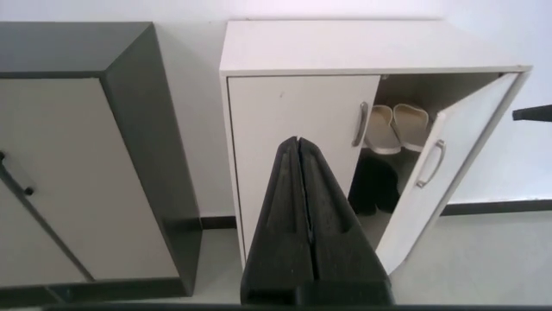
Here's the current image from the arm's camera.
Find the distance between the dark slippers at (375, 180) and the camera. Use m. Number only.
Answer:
0.826
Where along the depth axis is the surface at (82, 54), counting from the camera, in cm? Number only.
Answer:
47.7
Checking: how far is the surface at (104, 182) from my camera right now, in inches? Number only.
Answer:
22.3
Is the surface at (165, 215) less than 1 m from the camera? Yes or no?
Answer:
Yes.
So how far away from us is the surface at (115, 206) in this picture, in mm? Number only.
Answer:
616
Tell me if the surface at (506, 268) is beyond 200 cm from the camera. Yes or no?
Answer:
No.
